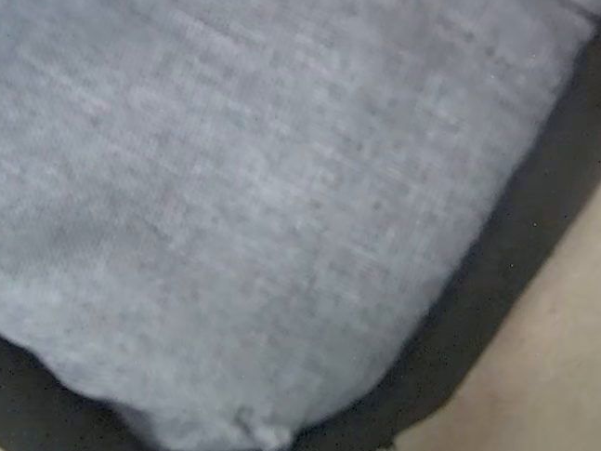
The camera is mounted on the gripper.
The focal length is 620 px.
Point (x=21, y=325) has a depth from the camera of four inches.
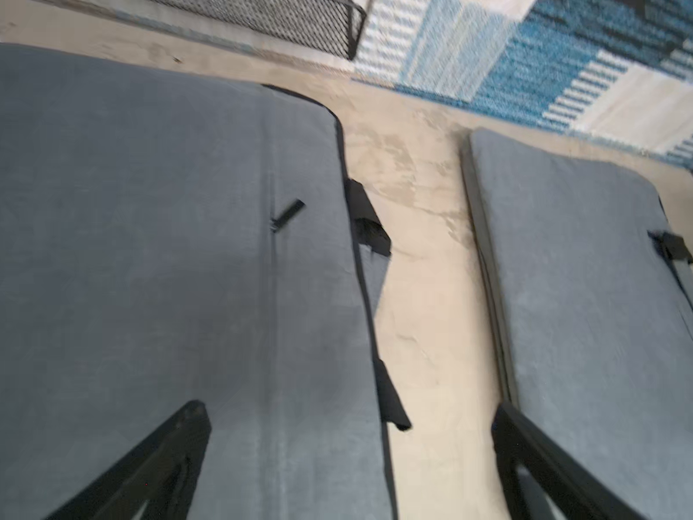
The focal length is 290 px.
Point (x=632, y=40) has a depth from the camera of fifteen inches.
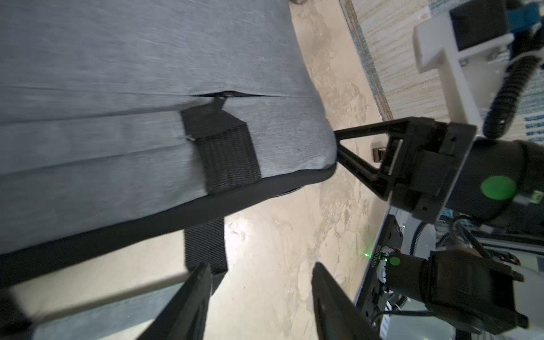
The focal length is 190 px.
Point (x=99, y=242) has a depth from the camera of four inches.
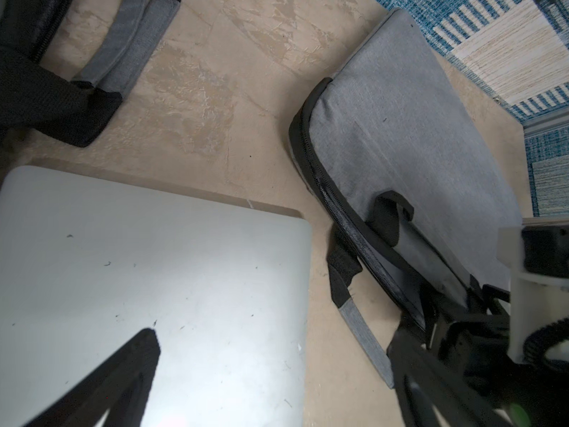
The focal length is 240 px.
Point (x=67, y=198) has a depth from the camera of six inches.
